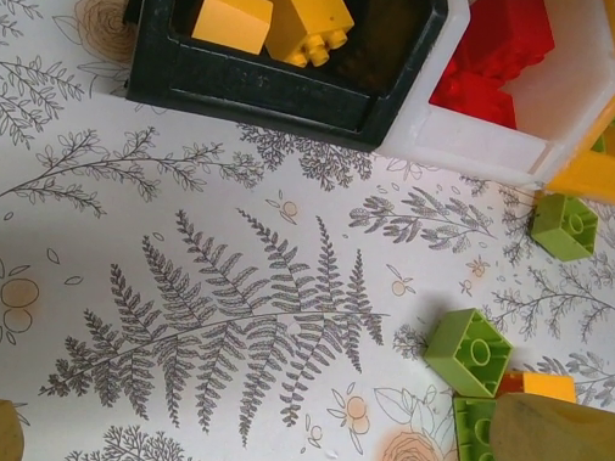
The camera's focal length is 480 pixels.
If a robot misplaced the green lego seen at (565, 223) onto the green brick seen at (468, 353)'s location, which direction in the image fixes it, left or right? -> right
If I want to set a napkin beside the green lego seen at (565, 223) on the side facing the green brick seen at (468, 353), which side of the green lego seen at (565, 223) is that in the image, left or right? -> left
